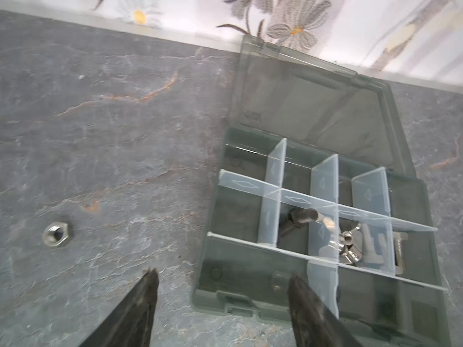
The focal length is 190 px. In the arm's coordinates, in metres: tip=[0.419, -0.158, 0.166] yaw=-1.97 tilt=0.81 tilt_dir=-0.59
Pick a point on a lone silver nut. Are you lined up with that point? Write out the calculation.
Lone silver nut: at (56, 234)
Where the gripper would land if it went straight down: (196, 259)
Offset right in the picture ≈ -0.159 m
Offset up in the picture ≈ 0.027 m
Picture right, in the arm's axes = (cos(yaw), sin(yaw)) = (cos(-1.97), sin(-1.97)) = (-0.389, -0.921)
Picture up, in the arm's axes = (-sin(yaw), cos(yaw)) = (0.921, -0.389)
Move = offset right × picture right + offset up × picture up = -0.159 × (-0.389, -0.921) + 0.027 × (0.921, -0.389) = (0.087, 0.136) m
Goal = tip + move = (0.419, -0.158) + (0.087, 0.136) = (0.506, -0.022) m
Length of the move = √(0.087² + 0.136²) = 0.161 m
Lined up (within 0.02 m)? 0.161 ≥ 0.02, so no
